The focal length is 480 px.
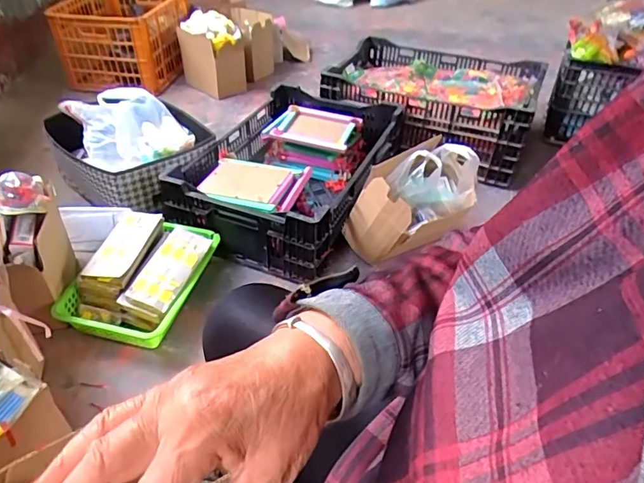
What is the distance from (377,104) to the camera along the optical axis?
1414mm

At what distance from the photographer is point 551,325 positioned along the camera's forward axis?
21.3cm

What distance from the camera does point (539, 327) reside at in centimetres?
21.9

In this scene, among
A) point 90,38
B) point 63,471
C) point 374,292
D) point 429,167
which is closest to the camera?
point 63,471

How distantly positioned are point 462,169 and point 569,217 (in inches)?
33.27

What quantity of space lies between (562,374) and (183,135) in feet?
4.35

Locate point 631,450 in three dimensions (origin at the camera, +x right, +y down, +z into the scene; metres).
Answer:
(0.093, 0.063, 0.151)

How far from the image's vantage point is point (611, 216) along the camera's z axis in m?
0.20

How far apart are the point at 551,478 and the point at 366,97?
1362mm

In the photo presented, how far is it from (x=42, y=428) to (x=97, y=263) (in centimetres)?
39.2

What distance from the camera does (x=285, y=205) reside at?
1047mm

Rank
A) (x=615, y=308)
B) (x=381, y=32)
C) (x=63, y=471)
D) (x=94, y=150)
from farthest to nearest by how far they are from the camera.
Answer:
(x=381, y=32) > (x=94, y=150) > (x=63, y=471) > (x=615, y=308)

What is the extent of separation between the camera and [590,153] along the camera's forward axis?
0.22 meters

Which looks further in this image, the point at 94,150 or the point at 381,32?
the point at 381,32

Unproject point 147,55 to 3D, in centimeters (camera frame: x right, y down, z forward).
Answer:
(-73.7, -78.5, 197.9)

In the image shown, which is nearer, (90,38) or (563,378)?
(563,378)

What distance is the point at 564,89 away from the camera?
60.03 inches

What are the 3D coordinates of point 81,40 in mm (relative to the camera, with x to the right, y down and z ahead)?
(-1030, -862, 1995)

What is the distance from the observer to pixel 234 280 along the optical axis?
1.12 meters

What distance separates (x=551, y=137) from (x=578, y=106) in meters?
0.12

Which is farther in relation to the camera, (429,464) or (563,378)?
(429,464)

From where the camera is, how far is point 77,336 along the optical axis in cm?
94.7

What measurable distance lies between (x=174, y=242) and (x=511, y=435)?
91.8cm
